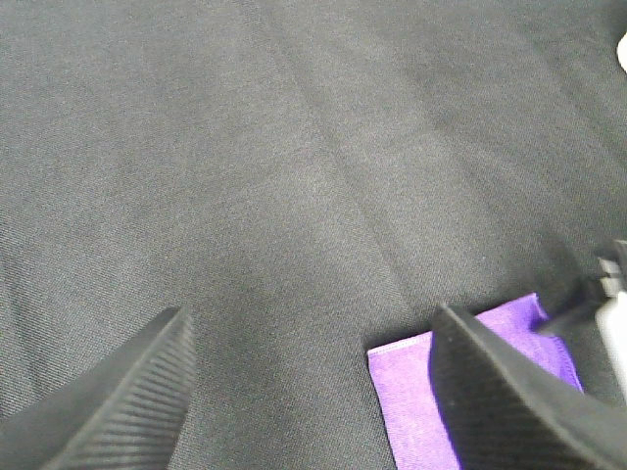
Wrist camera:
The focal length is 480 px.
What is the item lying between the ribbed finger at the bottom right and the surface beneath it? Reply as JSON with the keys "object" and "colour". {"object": "piece of cloth", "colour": "purple"}
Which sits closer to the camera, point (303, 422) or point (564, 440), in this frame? In this photo, of point (303, 422) and point (564, 440), the one closer to the camera is point (564, 440).
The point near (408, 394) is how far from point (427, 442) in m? From point (427, 442) to the point near (408, 394) it is 0.034m.
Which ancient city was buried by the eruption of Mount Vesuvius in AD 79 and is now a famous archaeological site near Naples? Pompeii was buried by the eruption of Mount Vesuvius in AD 79.
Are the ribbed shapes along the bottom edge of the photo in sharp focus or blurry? Blurry
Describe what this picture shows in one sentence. A close view of a dark grey fabric surface with a piece of purple cloth at the lower right, and blurry dark ribbed gripper fingers along the bottom edge.
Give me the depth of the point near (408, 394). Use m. The camera depth at the point near (408, 394) is 0.360m.
